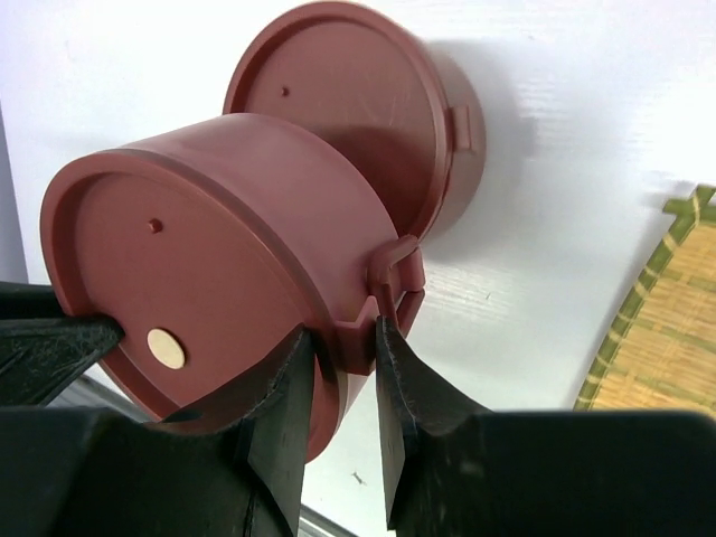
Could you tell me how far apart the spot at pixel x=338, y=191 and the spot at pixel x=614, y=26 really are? 198mm.
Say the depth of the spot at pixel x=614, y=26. 239mm.
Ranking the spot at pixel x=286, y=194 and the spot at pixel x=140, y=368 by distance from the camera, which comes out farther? The spot at pixel x=140, y=368.
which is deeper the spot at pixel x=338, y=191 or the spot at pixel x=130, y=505 The spot at pixel x=338, y=191.
